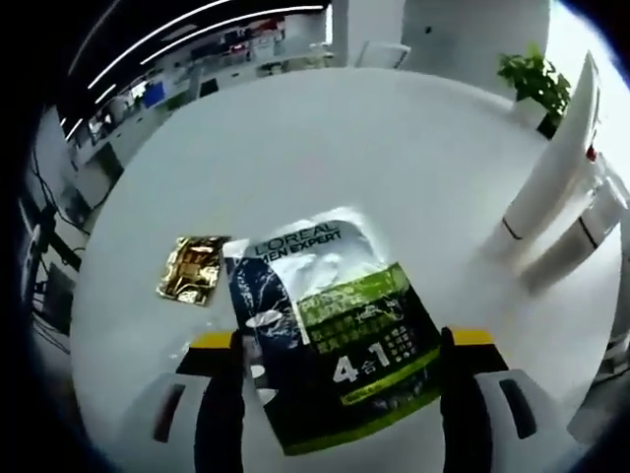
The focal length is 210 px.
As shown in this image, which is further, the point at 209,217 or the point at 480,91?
the point at 480,91

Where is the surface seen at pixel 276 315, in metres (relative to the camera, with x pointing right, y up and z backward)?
(-0.039, -0.049, -0.128)

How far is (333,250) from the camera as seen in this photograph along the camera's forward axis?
0.157m

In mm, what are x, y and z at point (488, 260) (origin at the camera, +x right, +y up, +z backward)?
(135, -16, -147)

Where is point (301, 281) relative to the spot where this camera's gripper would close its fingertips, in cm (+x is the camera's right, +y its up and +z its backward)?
(-2.1, 2.3, -1.9)

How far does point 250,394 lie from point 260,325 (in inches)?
1.94

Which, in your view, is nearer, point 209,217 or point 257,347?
point 257,347

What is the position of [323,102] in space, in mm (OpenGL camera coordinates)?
(-25, 283, -356)

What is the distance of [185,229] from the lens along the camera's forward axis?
0.176 metres

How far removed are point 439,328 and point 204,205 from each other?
9.73 inches

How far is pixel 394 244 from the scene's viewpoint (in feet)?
0.524

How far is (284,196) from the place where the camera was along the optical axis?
0.636 ft

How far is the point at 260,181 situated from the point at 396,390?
8.81 inches

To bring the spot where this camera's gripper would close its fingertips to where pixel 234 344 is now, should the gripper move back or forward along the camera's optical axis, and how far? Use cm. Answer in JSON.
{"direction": "back", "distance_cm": 4.5}

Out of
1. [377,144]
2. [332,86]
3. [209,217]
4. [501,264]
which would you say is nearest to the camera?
[501,264]

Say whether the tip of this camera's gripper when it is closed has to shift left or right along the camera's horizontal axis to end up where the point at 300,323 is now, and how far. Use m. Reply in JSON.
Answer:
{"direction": "left", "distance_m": 0.020}

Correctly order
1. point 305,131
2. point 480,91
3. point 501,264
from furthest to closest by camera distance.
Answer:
point 480,91 > point 305,131 > point 501,264

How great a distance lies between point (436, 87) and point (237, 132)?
72.1 cm

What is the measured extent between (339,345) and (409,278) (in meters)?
0.068

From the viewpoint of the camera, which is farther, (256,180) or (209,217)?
(256,180)

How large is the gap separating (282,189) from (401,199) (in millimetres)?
117

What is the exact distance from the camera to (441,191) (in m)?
0.196

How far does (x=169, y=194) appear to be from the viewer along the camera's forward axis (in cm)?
21.2

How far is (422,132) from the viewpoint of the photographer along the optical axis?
27.9cm

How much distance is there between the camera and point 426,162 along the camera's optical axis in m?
0.228

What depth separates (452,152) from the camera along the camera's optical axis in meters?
0.248

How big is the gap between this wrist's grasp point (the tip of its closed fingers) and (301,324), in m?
0.019
